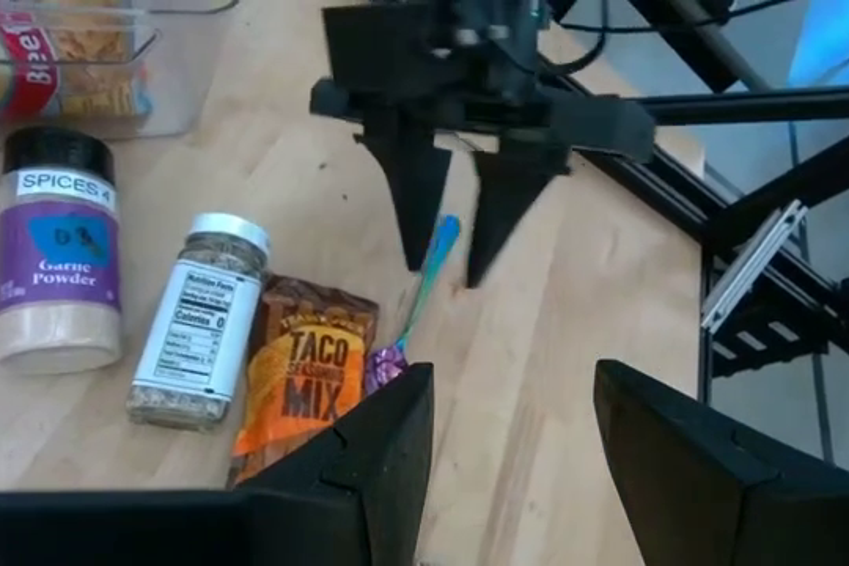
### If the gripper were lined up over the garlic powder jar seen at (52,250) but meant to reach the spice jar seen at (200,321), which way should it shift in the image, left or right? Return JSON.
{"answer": "right"}

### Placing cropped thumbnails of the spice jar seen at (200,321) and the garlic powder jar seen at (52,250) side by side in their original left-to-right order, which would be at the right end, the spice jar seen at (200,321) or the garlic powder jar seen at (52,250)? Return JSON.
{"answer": "the spice jar"}

